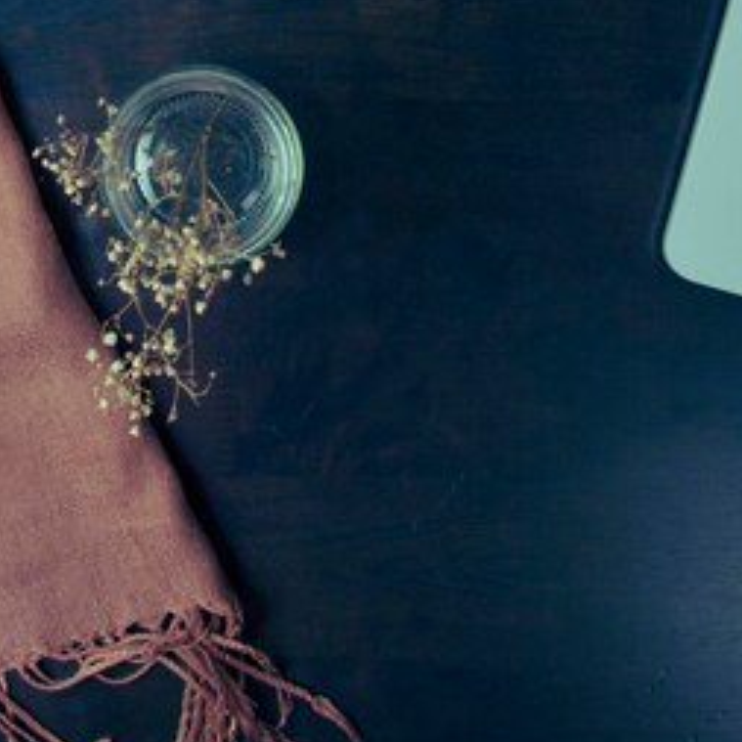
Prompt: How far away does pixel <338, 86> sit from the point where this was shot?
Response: ~34.3 inches.

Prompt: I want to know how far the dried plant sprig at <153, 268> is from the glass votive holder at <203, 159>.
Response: ~1.7 inches.

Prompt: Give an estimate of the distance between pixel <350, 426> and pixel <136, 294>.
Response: ~3.7 inches.

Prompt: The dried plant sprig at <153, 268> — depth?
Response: ~33.9 inches.

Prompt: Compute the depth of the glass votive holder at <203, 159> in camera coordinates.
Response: ~34.2 inches.

